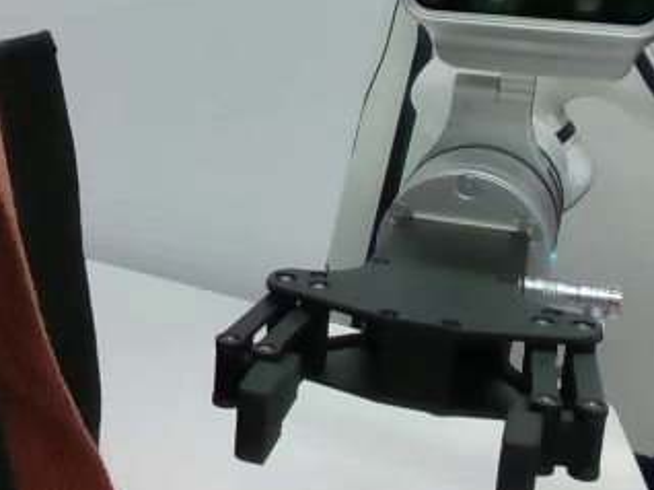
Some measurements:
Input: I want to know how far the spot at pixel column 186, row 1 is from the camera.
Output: 86.5cm
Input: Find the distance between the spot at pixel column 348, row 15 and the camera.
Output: 85.6cm
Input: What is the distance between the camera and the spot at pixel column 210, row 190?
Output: 89.4cm
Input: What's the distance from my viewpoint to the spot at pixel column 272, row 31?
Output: 86.4cm
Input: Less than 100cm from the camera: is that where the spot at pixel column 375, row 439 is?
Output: yep
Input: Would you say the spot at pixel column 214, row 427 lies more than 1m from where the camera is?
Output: nope
